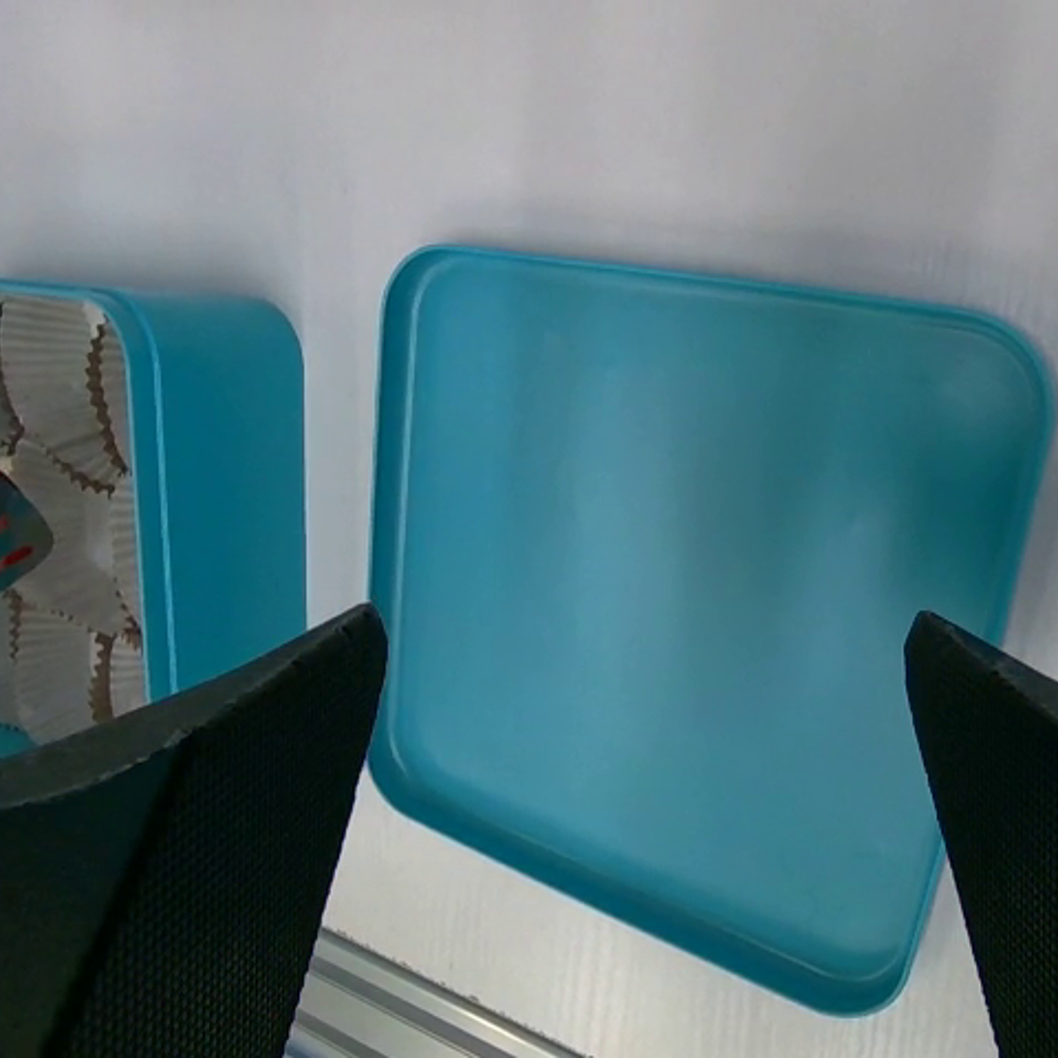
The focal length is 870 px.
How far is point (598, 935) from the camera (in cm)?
27.3
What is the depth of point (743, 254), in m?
0.214
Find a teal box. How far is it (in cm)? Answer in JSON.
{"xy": [214, 508], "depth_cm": 26.4}
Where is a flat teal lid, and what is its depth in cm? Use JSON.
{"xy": [699, 397], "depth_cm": 22.5}
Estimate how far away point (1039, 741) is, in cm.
9.9
